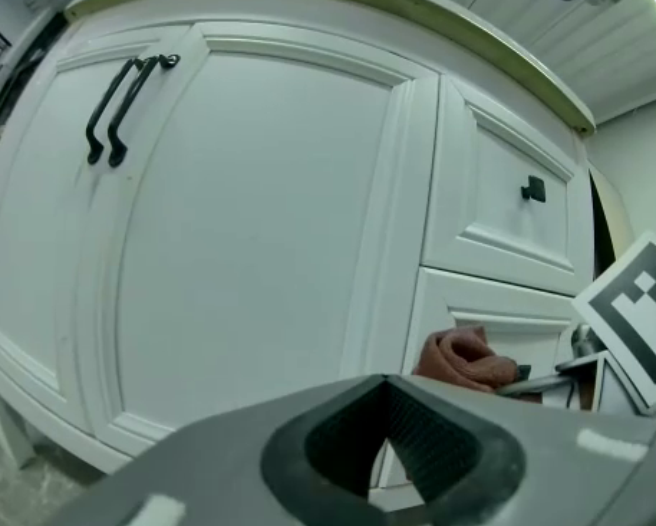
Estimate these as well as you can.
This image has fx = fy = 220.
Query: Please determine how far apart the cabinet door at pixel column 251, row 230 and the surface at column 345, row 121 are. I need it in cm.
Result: 12.3 cm.
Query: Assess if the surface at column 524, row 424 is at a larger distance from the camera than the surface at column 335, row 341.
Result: No.
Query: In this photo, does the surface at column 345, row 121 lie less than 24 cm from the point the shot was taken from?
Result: Yes.
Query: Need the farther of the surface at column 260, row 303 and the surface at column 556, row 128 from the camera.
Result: The surface at column 556, row 128.
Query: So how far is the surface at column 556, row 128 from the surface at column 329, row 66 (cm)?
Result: 37.1 cm.
